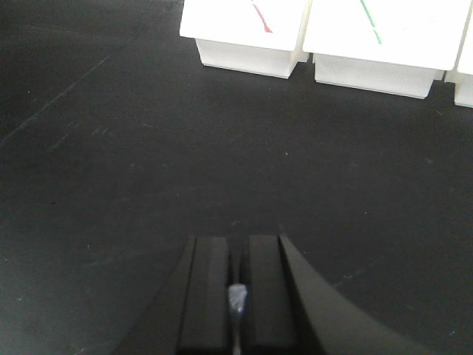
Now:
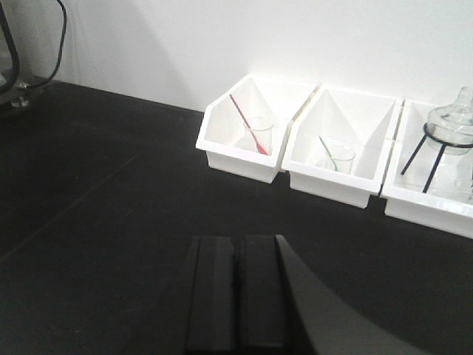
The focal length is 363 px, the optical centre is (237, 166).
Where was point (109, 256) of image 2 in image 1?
[68, 191]
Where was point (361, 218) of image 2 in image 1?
[421, 113]
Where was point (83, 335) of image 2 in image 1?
[31, 304]
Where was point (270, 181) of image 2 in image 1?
[286, 75]
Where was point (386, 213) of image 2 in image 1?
[457, 102]
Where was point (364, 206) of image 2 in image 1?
[424, 96]
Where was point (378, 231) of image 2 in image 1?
[449, 127]
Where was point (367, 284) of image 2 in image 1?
[443, 203]
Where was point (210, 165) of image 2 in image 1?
[203, 62]
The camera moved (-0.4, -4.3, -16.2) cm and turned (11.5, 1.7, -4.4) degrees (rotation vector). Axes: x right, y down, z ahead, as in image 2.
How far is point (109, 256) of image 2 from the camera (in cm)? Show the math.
In image 1: (68, 191)
Lens distortion: small
Corrected for the turn = (68, 191) rotated by (-11.5, -1.7, 4.4) degrees = (45, 253)
Shift in x = 45 - 109 = -64 px
Pixels from centre = 45 - 237 = -192 px
Depth = (focal length * move right - pixels from centre * move ahead) / shift = (363 * (-0.4) - (-192) * (-16.2)) / (-64) = (-145.2 - 3110.4) / (-64) = -3255.6 / (-64) = 50.9 cm
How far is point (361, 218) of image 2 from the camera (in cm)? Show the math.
In image 1: (421, 113)
Lens distortion: small
Corrected for the turn = (421, 113) rotated by (-11.5, -1.7, 4.4) degrees = (407, 200)
Shift in x = 407 - 361 = 46 px
Pixels from centre = 407 - 237 = 170 px
Depth = (focal length * move right - pixels from centre * move ahead) / shift = (363 * (-0.4) - 170 * (-16.2)) / 46 = (-145.2 - (-2754)) / 46 = 2608.8 / 46 = 56.7 cm
